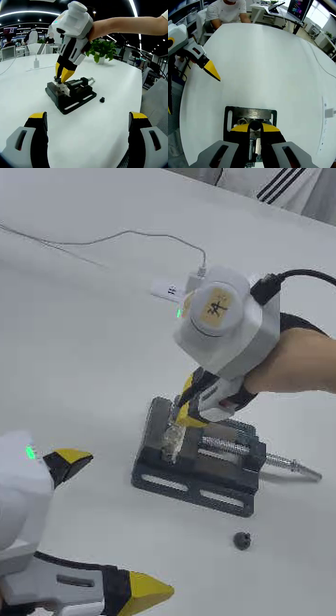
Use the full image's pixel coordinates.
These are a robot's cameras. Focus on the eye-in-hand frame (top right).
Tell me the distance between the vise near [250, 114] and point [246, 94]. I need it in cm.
6.9
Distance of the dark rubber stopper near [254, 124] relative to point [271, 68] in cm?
18.8
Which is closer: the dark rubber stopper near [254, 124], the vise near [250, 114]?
dark rubber stopper
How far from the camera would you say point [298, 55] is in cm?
29.2
